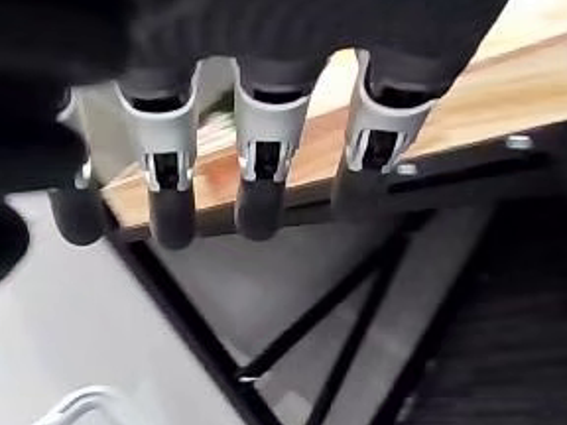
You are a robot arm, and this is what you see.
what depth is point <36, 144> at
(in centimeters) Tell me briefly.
The estimated depth of point <36, 144> from the camera is 6.3 cm.
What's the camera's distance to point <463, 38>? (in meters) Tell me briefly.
Along the camera's viewing axis, point <463, 38> is 0.093 m out.
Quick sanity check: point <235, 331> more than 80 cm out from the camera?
yes
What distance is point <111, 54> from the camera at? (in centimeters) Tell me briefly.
Point <111, 54> sits 6.4 cm from the camera.
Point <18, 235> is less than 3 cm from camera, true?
no
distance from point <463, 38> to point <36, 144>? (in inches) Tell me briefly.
The real-world distance between point <463, 38> and point <36, 144> is approximately 2.4 in.
